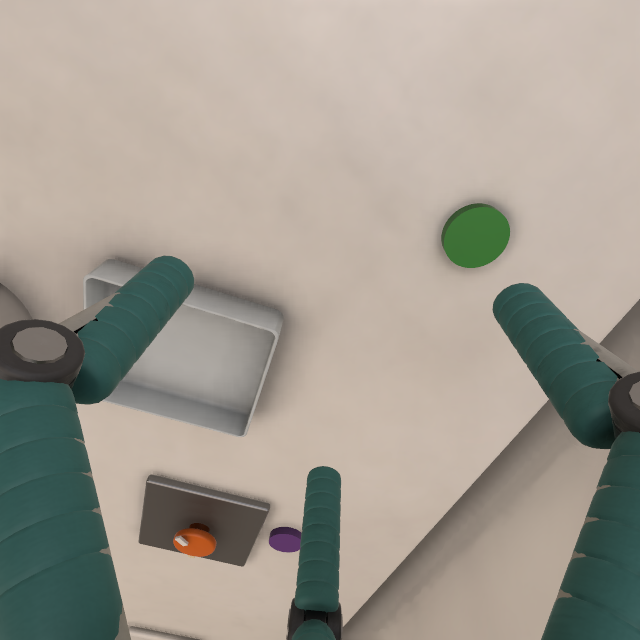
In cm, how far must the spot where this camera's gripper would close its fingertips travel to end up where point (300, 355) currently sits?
24.6

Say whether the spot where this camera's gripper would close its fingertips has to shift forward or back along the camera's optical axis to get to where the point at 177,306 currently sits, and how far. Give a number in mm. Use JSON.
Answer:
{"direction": "back", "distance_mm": 26}

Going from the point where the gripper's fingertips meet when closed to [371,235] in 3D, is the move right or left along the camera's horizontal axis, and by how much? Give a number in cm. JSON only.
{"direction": "right", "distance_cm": 3.6}

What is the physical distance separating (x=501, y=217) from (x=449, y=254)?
0.044 metres

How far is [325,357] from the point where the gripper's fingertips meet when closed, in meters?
0.245

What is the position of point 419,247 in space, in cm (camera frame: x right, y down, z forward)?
(8.0, -5.8, 30.8)

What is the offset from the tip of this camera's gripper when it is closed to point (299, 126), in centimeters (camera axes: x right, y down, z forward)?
(-1.9, -14.9, 13.8)

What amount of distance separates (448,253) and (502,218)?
44mm

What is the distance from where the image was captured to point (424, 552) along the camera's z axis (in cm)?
61.5

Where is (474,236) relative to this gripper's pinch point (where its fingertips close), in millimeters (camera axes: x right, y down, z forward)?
(111, -78, 162)

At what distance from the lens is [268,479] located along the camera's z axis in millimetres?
480

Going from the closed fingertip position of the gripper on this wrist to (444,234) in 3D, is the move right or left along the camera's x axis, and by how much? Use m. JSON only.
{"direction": "right", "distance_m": 0.090}

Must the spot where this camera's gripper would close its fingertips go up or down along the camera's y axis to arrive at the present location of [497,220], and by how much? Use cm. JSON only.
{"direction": "up", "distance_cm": 8.8}

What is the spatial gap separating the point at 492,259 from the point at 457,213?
4.7cm

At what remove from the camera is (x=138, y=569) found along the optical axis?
24.67 inches

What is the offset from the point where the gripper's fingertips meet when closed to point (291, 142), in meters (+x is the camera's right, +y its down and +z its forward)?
(-0.025, -0.140, 0.144)

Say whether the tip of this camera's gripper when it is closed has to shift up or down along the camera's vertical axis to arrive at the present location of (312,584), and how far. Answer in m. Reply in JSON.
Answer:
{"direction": "down", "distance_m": 0.067}

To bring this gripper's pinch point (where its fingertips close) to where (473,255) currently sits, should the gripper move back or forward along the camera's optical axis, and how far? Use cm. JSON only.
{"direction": "forward", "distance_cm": 17.0}

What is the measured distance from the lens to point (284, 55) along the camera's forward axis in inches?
9.68

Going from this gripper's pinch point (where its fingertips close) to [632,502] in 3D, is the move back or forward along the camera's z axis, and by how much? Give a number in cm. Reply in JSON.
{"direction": "back", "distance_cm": 7.4}
